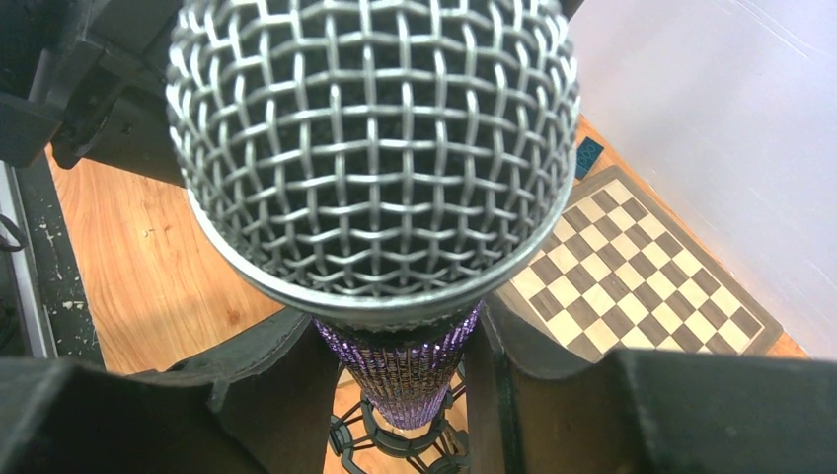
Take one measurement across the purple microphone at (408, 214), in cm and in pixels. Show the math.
Actual size: about 5.7 cm
Edges: (194, 214), (559, 214)
Apparent size = 559 - 194 = 365 px
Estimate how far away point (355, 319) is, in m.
0.064
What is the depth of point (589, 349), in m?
0.453
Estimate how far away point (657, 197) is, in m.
0.619
